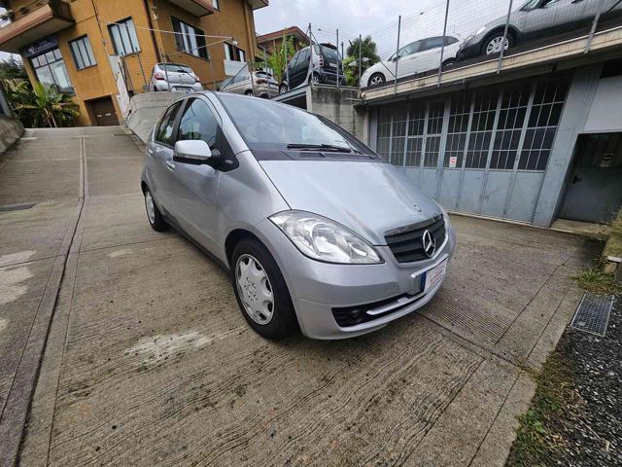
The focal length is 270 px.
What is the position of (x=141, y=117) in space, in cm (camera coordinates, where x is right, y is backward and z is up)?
(-691, -1085, 474)

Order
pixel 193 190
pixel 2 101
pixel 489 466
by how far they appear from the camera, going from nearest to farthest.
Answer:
1. pixel 489 466
2. pixel 193 190
3. pixel 2 101

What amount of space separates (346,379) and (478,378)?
0.79 meters

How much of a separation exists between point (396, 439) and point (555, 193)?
5.50m

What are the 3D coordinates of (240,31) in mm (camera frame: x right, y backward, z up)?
(-4712, -17797, 13485)

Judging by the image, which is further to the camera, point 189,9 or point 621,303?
point 189,9

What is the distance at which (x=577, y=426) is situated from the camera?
4.33 ft

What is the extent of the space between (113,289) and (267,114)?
2032 mm

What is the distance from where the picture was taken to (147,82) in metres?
13.0

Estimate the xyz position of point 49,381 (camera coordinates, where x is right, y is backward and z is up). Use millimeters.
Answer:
(-1427, -1450, -808)

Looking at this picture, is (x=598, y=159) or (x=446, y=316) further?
(x=598, y=159)

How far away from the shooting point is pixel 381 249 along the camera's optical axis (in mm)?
1462

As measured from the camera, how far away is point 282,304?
5.04 feet

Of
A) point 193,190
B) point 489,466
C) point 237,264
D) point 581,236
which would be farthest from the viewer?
point 581,236

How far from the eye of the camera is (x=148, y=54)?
12969mm

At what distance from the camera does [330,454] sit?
119cm

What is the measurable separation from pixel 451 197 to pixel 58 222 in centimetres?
741

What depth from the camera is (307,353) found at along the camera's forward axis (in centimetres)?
171

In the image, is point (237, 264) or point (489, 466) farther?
point (237, 264)

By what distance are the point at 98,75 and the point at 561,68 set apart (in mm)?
20022

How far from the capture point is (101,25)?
1344 centimetres

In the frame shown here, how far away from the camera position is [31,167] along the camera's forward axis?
7160mm

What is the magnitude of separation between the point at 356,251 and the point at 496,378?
3.79ft
